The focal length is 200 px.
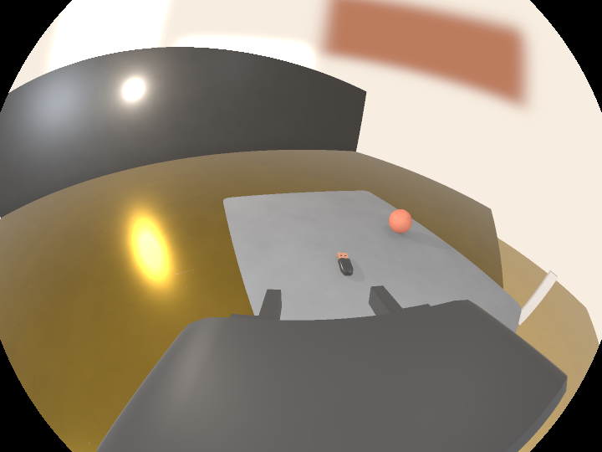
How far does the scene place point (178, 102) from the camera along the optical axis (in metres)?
0.490

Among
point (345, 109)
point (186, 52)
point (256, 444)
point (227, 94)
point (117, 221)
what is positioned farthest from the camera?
point (345, 109)

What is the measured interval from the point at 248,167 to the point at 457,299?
1.817ft

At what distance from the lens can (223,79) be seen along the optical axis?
542 mm

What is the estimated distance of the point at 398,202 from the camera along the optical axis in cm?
44.8

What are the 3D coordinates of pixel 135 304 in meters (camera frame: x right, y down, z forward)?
(-0.153, 0.072, 0.130)

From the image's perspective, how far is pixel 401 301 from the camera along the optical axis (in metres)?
0.179

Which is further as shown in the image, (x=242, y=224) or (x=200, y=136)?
(x=200, y=136)

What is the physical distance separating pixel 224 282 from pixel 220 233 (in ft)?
0.286

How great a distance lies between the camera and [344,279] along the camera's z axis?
203mm

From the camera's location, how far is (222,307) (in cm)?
15.4

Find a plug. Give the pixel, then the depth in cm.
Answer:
[344, 264], 21.2 cm

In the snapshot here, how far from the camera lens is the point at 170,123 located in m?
0.509

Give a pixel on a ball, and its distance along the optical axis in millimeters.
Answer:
(400, 221), 283 millimeters

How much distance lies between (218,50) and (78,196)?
638 mm

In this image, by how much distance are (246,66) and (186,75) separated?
229 millimetres

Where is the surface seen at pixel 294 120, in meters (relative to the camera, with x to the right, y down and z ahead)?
(-0.029, -0.481, 0.823)

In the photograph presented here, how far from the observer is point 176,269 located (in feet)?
0.587

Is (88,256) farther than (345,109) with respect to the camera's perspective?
No
